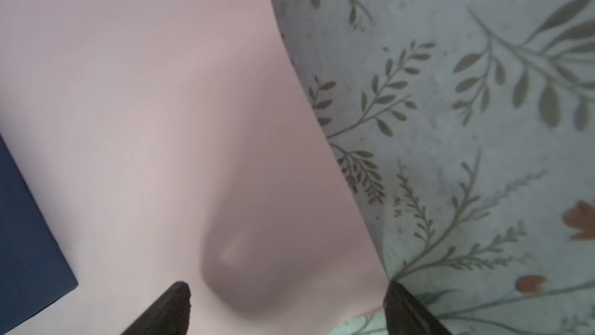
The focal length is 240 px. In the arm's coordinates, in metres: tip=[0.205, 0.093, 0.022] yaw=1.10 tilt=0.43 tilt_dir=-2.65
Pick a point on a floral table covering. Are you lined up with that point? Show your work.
Floral table covering: pixel (503, 118)
Going straight down, the gripper lands at: (301, 271)
Gap right in the picture ≈ 0.064 m
Gap up in the picture ≈ 0.066 m
Picture right, in the arm's axes = (cos(yaw), sin(yaw)) = (cos(1.10), sin(1.10)) = (0.454, 0.891)
Picture up, in the arm's axes = (-sin(yaw), cos(yaw)) = (-0.891, 0.454)
Move = gap right × picture right + gap up × picture up = 0.064 × (0.454, 0.891) + 0.066 × (-0.891, 0.454) = (-0.030, 0.087) m
New position = tip + move = (0.205, 0.093) + (-0.030, 0.087) = (0.175, 0.180) m
Distance to move = √((-0.030)² + 0.087²) = 0.092 m
Lined up (within 0.02 m)? 0.092 ≥ 0.02, so no
